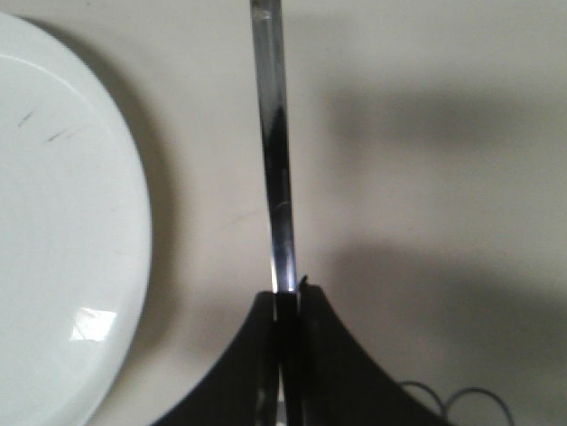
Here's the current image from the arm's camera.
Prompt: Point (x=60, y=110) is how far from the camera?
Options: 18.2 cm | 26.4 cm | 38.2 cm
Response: 18.2 cm

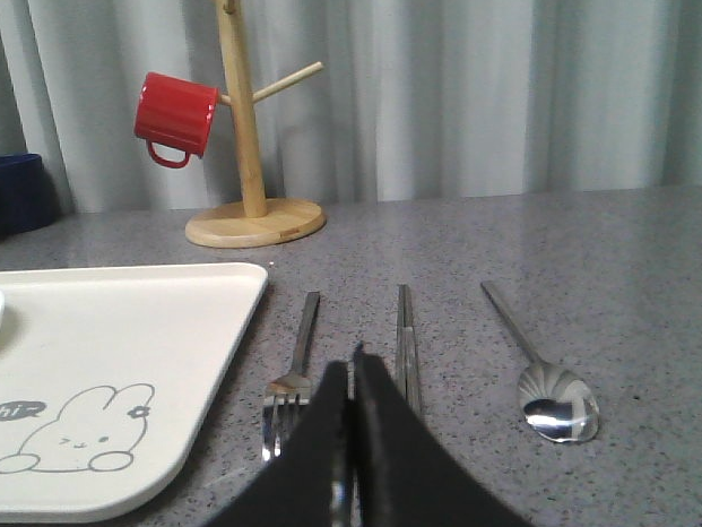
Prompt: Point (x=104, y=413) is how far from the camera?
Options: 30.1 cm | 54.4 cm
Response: 30.1 cm

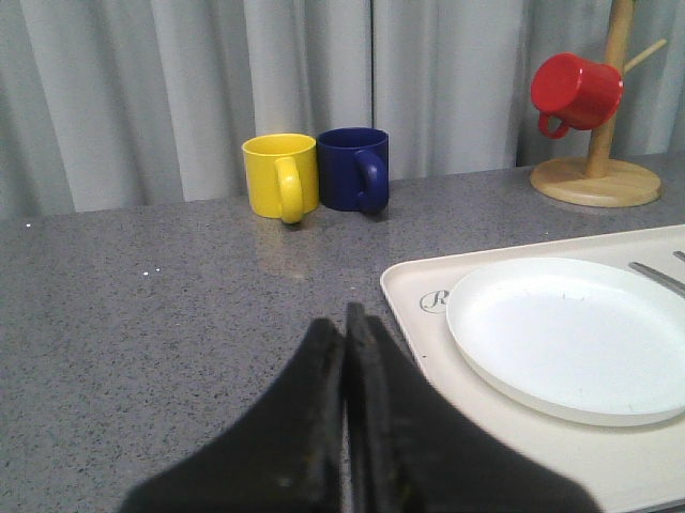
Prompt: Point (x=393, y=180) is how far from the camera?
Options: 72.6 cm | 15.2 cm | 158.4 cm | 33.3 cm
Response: 72.6 cm

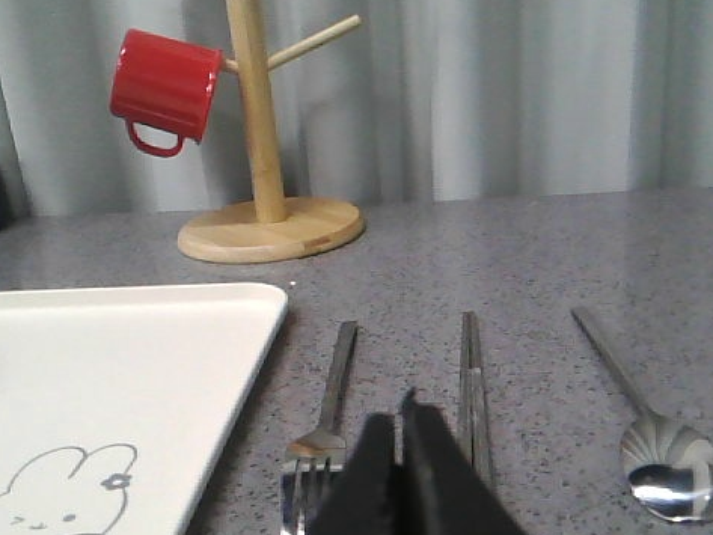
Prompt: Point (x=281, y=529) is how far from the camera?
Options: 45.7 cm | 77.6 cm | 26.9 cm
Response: 26.9 cm

